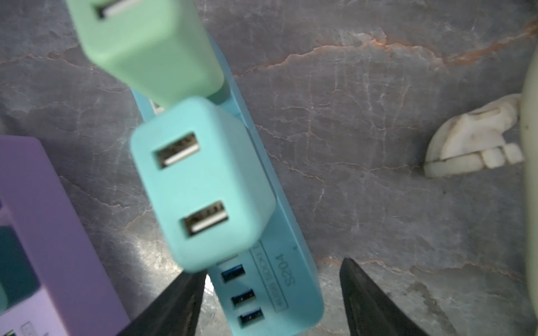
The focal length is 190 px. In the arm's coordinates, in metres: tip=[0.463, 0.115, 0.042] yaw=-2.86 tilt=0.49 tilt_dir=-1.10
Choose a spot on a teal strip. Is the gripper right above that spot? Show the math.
Teal strip: pixel (290, 262)
Going straight down, the gripper lands at: (269, 270)
Error right in the image ≈ 0.011 m
Error up in the image ≈ 0.004 m
Image right, in the arm's axes = (cos(yaw), sin(yaw)) = (cos(-2.86), sin(-2.86)) = (-0.961, -0.278)
Image up, in the arm's axes = (-sin(yaw), cos(yaw)) = (0.278, -0.961)
Move = error right × image right + error up × image up = 0.011 × (-0.961, -0.278) + 0.004 × (0.278, -0.961) = (-0.009, -0.007) m
Target = tip + move = (0.463, 0.115) + (-0.009, -0.007) = (0.454, 0.108) m
Length of the move = √((-0.009)² + (-0.007)²) = 0.011 m
Lined up (within 0.02 m)? 0.011 < 0.02, so yes
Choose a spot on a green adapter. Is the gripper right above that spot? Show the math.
Green adapter: pixel (146, 43)
Going straight down, the gripper lands at: (269, 270)
Error right in the image ≈ -0.024 m
Error up in the image ≈ 0.076 m
Image right, in the arm's axes = (cos(yaw), sin(yaw)) = (cos(-2.86), sin(-2.86)) = (-0.961, -0.278)
Image up, in the arm's axes = (-sin(yaw), cos(yaw)) = (0.278, -0.961)
Move = error right × image right + error up × image up = -0.024 × (-0.961, -0.278) + 0.076 × (0.278, -0.961) = (0.044, -0.066) m
Target = tip + move = (0.463, 0.115) + (0.044, -0.066) = (0.507, 0.049) m
Length of the move = √(0.044² + (-0.066)²) = 0.079 m
Lined up (within 0.02 m)? 0.079 ≥ 0.02, so no
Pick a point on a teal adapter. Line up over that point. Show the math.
Teal adapter: pixel (200, 186)
Going straight down, the gripper lands at: (269, 270)
Error right in the image ≈ -0.012 m
Error up in the image ≈ 0.043 m
Image right, in the arm's axes = (cos(yaw), sin(yaw)) = (cos(-2.86), sin(-2.86)) = (-0.961, -0.278)
Image up, in the arm's axes = (-sin(yaw), cos(yaw)) = (0.278, -0.961)
Move = error right × image right + error up × image up = -0.012 × (-0.961, -0.278) + 0.043 × (0.278, -0.961) = (0.023, -0.038) m
Target = tip + move = (0.463, 0.115) + (0.023, -0.038) = (0.486, 0.077) m
Length of the move = √(0.023² + (-0.038)²) = 0.044 m
Lined up already (within 0.02 m)? 0.044 ≥ 0.02, so no
